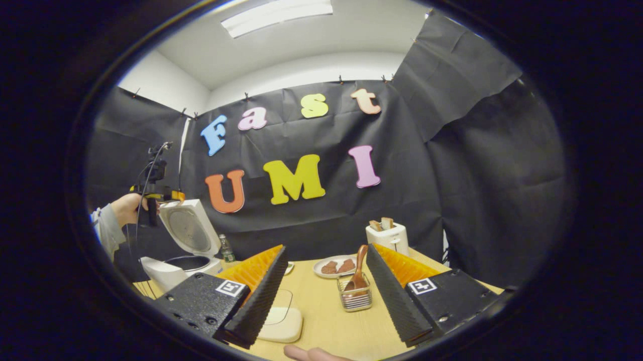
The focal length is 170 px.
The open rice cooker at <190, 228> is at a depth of 454 mm.
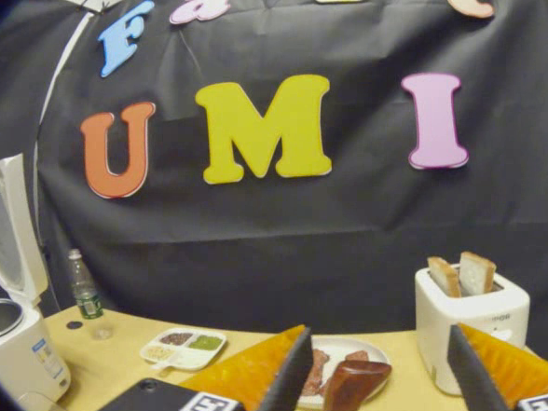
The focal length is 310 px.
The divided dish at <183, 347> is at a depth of 531 mm.
